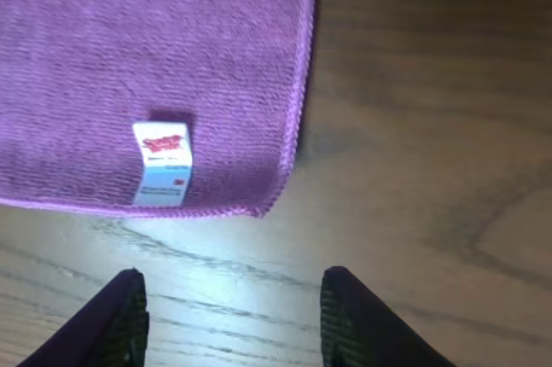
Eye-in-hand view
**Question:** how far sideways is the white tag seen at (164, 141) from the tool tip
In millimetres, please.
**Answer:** Left 26 millimetres.

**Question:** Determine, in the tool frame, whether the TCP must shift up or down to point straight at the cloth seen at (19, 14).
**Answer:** Up.

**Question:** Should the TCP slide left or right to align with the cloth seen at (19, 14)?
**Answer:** Left.

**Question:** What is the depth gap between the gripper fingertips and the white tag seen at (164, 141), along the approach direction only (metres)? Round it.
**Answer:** 0.10 metres.

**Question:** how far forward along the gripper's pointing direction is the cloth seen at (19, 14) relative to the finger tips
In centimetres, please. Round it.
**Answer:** 12 centimetres.

